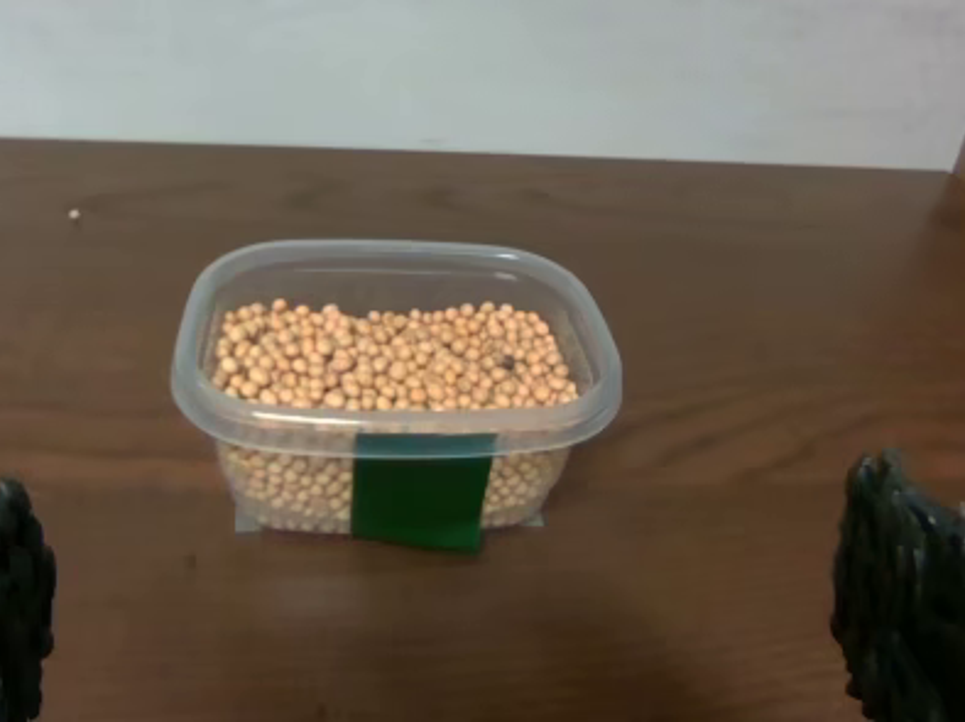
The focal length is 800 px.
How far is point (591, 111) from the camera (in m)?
0.620
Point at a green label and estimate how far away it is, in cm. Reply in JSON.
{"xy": [422, 490], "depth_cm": 26.9}
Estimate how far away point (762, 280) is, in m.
0.485
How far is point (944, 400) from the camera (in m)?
0.397
